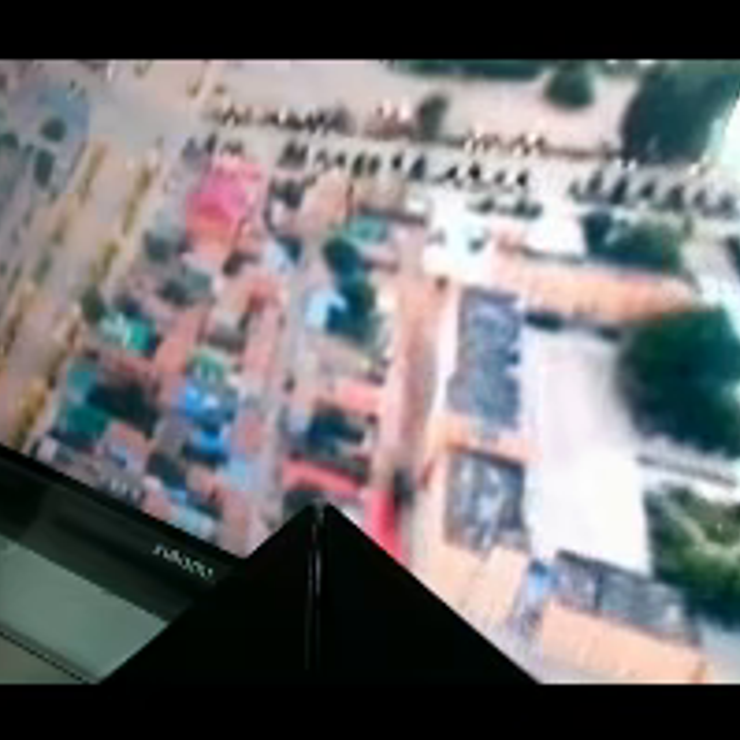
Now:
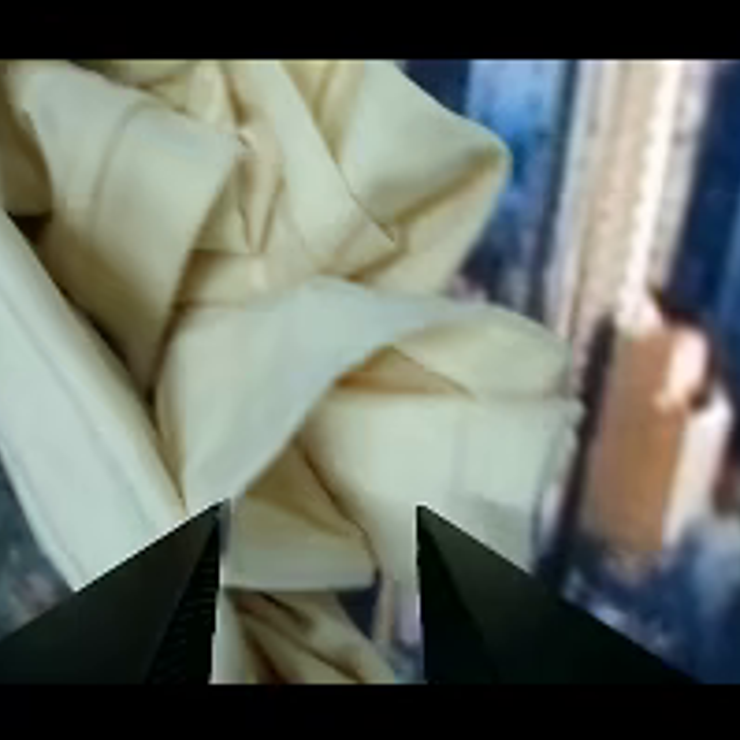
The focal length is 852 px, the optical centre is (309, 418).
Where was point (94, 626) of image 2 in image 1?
on the gripper
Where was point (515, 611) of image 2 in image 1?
on the gripper
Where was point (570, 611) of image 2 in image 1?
on the gripper
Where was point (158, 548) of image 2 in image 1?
on the gripper
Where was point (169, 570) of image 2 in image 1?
on the gripper
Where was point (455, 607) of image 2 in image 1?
on the gripper
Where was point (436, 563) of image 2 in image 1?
on the gripper
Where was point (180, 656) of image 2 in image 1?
on the gripper
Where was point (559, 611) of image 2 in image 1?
on the gripper
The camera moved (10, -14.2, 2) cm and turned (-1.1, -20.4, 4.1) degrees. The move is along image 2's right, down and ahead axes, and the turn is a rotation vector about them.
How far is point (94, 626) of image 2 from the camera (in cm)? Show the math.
Same point in image 1: it moves with the camera, so can't triangulate
Estimated depth ≈ 13.4 cm
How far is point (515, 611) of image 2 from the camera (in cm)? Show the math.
Same point in image 1: it moves with the camera, so can't triangulate
Estimated depth ≈ 14.3 cm
